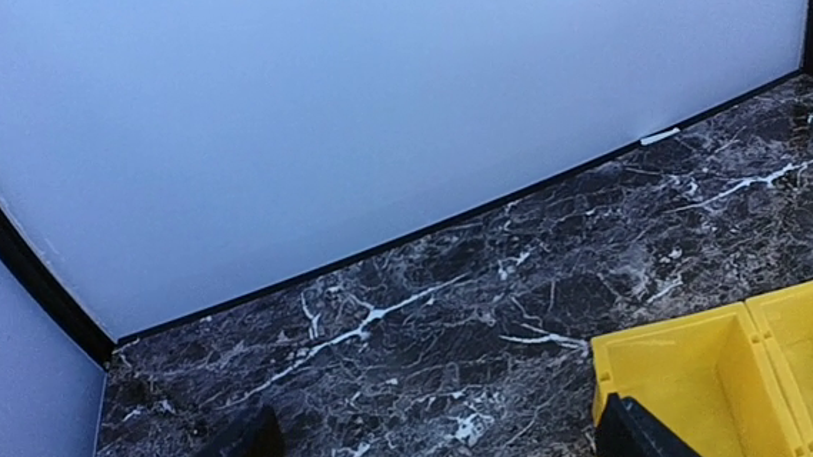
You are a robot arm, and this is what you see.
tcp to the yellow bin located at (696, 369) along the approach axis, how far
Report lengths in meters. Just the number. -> 0.174
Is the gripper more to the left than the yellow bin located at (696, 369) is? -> yes
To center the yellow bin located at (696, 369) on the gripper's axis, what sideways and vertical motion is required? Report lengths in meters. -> 0.207 to the right, then 0.188 down
